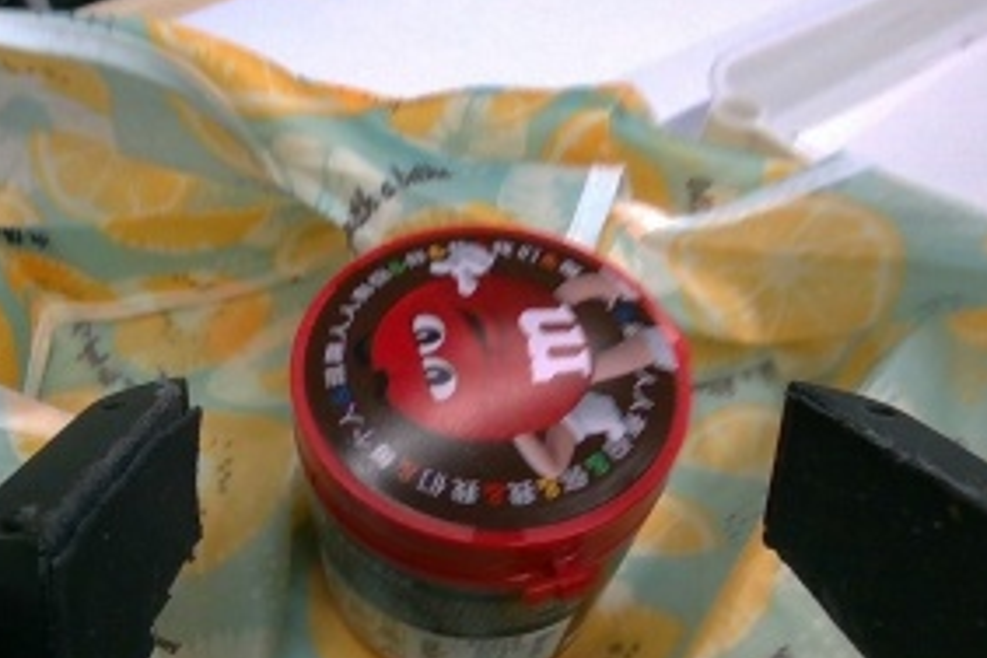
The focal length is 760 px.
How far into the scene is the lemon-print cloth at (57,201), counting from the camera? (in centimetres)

19.5 cm

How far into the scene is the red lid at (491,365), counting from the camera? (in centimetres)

11.9 cm

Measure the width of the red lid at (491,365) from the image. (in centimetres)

6.0 cm

